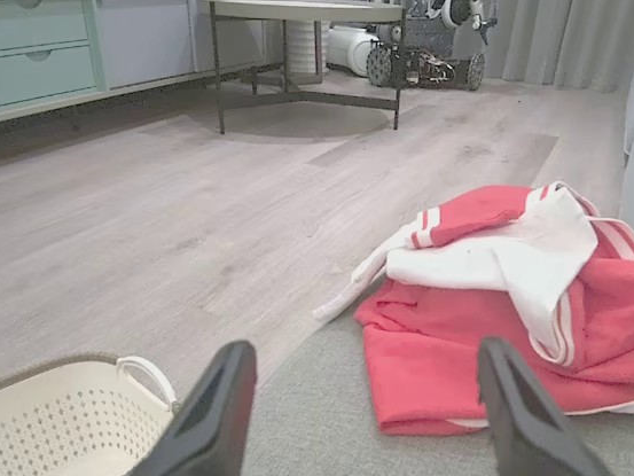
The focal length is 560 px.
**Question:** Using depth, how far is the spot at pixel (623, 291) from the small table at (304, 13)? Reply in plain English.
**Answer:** The small table at (304, 13) lies at a distance from the spot at pixel (623, 291) of about 6.4 feet.

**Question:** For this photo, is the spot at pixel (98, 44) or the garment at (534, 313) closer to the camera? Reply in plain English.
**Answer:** Between the spot at pixel (98, 44) and the garment at (534, 313), the one more in the foreground is the garment at (534, 313).

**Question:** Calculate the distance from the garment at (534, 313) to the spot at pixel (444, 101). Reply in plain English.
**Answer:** In the real scene, the garment at (534, 313) and the spot at pixel (444, 101) are separated by 9.3 feet, point to point.

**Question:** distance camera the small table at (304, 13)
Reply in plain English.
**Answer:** The picture puts the small table at (304, 13) at a depth of 6.7 feet.

